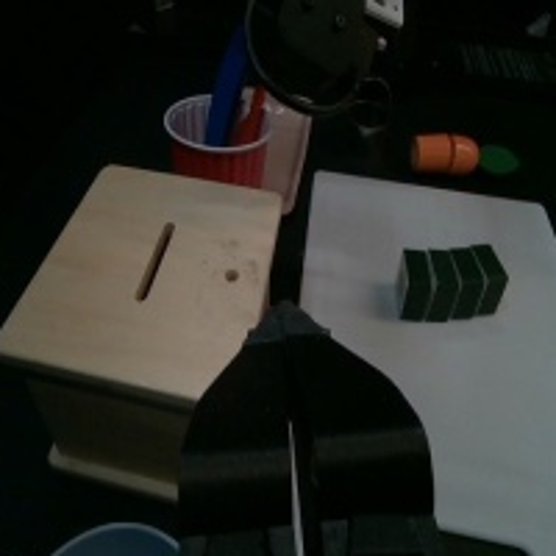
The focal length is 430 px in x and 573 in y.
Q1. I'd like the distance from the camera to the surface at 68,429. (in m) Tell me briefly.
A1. 0.278 m.

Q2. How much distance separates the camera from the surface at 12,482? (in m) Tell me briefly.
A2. About 0.299 m.

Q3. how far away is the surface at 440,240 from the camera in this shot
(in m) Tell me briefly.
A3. 0.462 m.

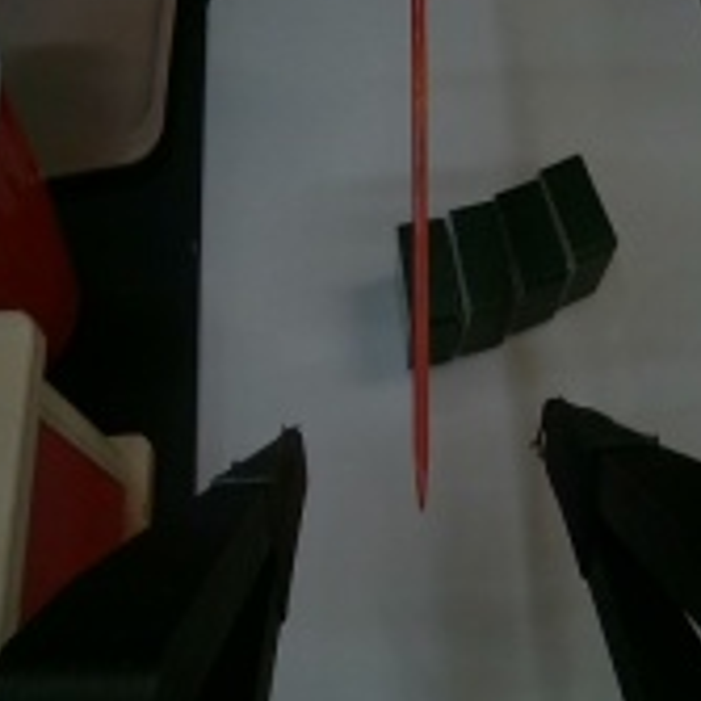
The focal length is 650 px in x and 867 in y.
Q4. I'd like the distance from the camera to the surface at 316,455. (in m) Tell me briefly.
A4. 0.287 m.

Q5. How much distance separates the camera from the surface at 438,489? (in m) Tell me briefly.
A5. About 0.279 m.

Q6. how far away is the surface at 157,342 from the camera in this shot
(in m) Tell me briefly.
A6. 0.309 m.

